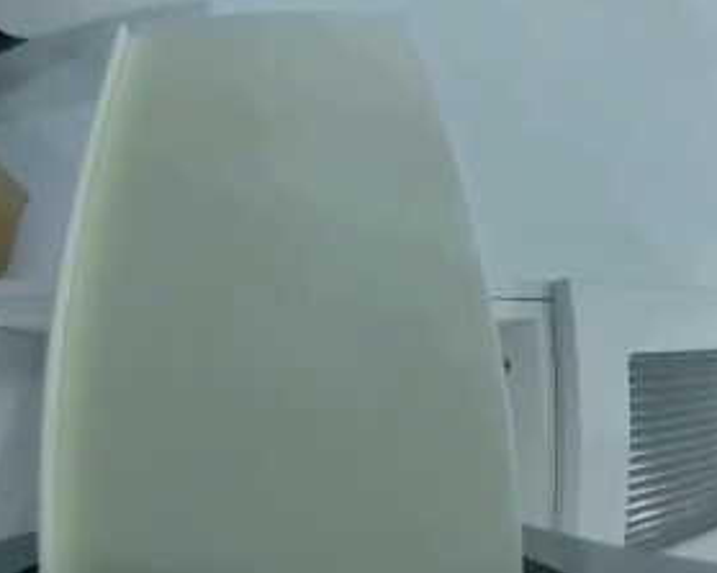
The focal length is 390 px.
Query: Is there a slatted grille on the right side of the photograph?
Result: Yes, there is.
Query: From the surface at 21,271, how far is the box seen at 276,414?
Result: Estimated: 0.551 metres.
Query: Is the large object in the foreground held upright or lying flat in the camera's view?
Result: Its orientation relative to the floor cannot be determined with certainty from this view.
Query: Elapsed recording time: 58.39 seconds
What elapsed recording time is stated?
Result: 58.39 seconds
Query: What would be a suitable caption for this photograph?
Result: A close view of a smooth, pale panel in front of white furnishings.
